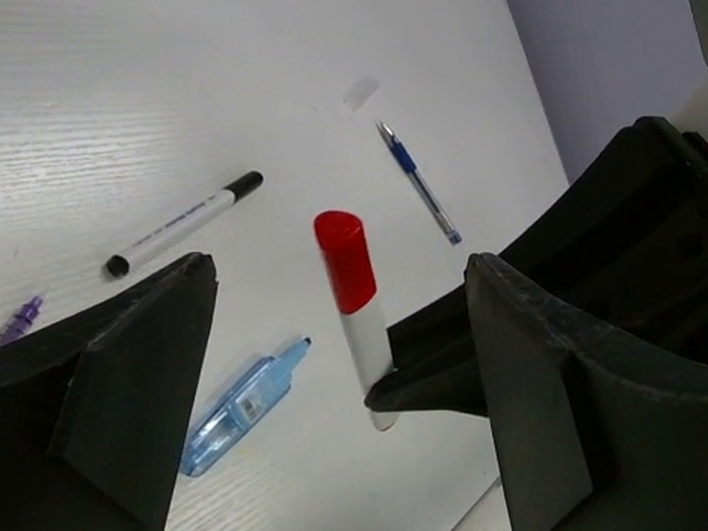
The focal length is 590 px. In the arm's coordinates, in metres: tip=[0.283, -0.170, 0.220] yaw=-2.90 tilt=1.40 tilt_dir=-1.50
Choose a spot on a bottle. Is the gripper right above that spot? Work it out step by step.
Bottle: at (261, 386)
Where the gripper would land: (338, 263)
Gap right in the image ≈ 0.117 m, ignoring height (the point only appears left of the landing spot because of the viewpoint)
Gap up in the image ≈ -0.001 m
Image right, in the arm's axes = (cos(yaw), sin(yaw)) = (cos(-2.90), sin(-2.90)) = (-0.971, -0.239)
Image up, in the arm's axes = (-sin(yaw), cos(yaw)) = (0.239, -0.971)
Move = gap right × image right + gap up × image up = 0.117 × (-0.971, -0.239) + (-0.001) × (0.239, -0.971) = (-0.114, -0.027) m
Goal = tip + move = (0.283, -0.170) + (-0.114, -0.027) = (0.169, -0.197) m
Length of the move = √((-0.114)² + (-0.027)²) = 0.117 m
Lined up (within 0.02 m)? 0.117 ≥ 0.02, so no
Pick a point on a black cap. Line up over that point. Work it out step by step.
Black cap: at (245, 183)
Where the gripper would land: (338, 263)
Gap right in the image ≈ 0.094 m, ignoring height (the point only appears left of the landing spot because of the viewpoint)
Gap up in the image ≈ 0.126 m
Image right, in the arm's axes = (cos(yaw), sin(yaw)) = (cos(-2.90), sin(-2.90)) = (-0.971, -0.239)
Image up, in the arm's axes = (-sin(yaw), cos(yaw)) = (0.239, -0.971)
Move = gap right × image right + gap up × image up = 0.094 × (-0.971, -0.239) + 0.126 × (0.239, -0.971) = (-0.061, -0.145) m
Goal = tip + move = (0.283, -0.170) + (-0.061, -0.145) = (0.222, -0.315) m
Length of the move = √((-0.061)² + (-0.145)²) = 0.157 m
Lined up already (within 0.02 m)? 0.157 ≥ 0.02, so no
